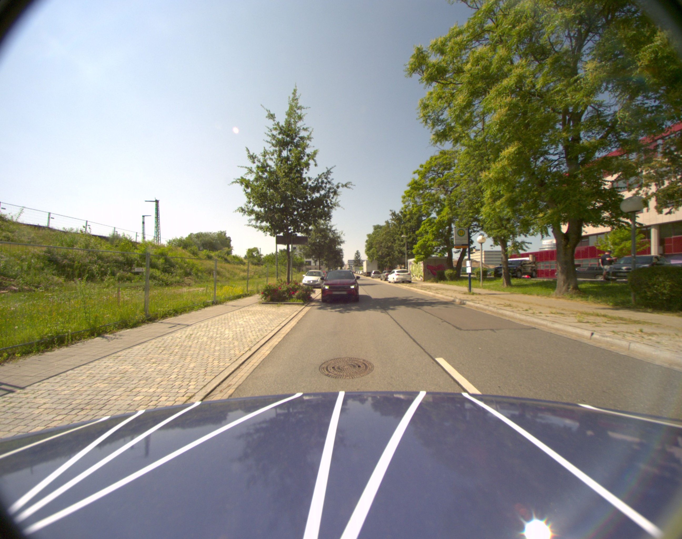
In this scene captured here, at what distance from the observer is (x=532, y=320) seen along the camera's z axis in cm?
644

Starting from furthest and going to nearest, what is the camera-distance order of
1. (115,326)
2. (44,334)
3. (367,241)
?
(367,241), (115,326), (44,334)

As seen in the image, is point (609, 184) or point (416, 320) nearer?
point (416, 320)

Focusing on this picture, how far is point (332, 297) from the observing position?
10.9 meters

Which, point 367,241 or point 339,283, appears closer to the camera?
point 339,283

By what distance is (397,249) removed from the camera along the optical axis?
128ft

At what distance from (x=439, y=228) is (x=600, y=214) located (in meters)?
12.7

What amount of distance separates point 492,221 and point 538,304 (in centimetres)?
505

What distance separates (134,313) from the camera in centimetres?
723

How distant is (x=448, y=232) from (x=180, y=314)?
24272mm

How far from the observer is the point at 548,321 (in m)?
6.32

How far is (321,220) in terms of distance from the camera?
1261 cm

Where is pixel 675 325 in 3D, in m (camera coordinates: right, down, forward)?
(8.10, 1.29, 5.83)

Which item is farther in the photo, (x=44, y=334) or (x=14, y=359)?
(x=44, y=334)

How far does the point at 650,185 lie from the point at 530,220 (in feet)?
18.9

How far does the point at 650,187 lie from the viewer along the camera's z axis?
223 inches

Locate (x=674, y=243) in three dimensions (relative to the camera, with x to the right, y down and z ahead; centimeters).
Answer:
(4063, -354, 2933)

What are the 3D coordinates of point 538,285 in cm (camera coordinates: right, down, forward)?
(1176, 81, 1433)

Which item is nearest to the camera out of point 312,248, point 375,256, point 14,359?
point 14,359

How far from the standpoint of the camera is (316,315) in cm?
880

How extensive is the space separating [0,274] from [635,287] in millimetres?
25017

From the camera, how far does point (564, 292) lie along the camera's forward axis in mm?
9981

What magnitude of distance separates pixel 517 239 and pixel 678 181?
8284 mm
